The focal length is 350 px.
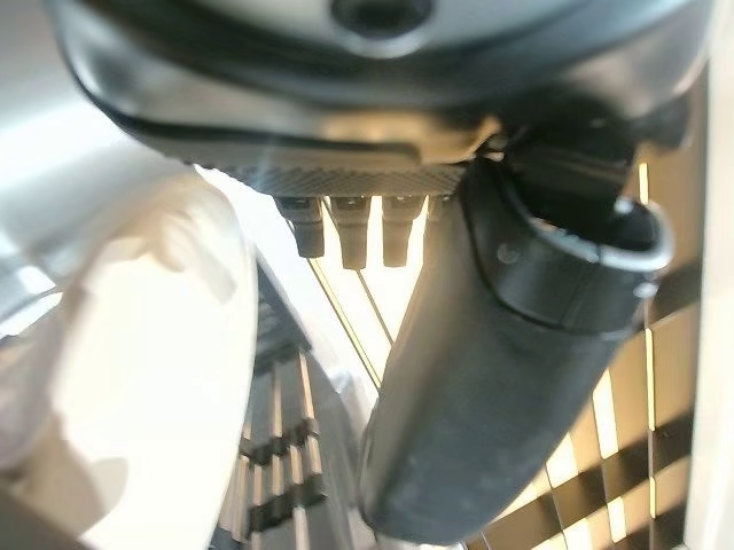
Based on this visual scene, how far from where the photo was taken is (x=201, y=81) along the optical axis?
0.050 meters

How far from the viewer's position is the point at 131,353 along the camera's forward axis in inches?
5.84

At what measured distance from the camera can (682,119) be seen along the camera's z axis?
2.15 inches

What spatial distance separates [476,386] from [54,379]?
14.2 cm

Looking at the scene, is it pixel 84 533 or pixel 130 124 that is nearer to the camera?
pixel 130 124

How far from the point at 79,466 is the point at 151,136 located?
0.122 metres

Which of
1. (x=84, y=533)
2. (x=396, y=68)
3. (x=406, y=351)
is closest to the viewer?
(x=396, y=68)

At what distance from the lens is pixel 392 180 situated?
0.073m

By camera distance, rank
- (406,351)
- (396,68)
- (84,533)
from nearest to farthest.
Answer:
1. (396,68)
2. (406,351)
3. (84,533)

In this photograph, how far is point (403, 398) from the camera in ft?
0.254

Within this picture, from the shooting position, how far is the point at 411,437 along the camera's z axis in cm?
8.0

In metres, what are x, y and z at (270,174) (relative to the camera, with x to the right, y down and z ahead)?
(-0.022, -0.024, 0.072)

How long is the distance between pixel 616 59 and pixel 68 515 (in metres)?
0.171

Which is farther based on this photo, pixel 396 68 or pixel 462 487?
pixel 462 487

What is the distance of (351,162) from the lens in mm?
64

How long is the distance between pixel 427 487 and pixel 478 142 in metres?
0.077

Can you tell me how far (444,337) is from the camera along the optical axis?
0.064 m

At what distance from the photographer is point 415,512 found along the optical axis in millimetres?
91

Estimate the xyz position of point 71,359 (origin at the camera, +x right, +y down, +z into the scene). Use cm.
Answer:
(-11.0, 2.4, 12.7)

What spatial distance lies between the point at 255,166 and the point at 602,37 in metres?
0.058

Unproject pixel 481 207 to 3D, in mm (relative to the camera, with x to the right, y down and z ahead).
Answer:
(16, -13, 55)

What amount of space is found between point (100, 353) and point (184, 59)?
0.436 feet

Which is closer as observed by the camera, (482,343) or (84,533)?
(482,343)
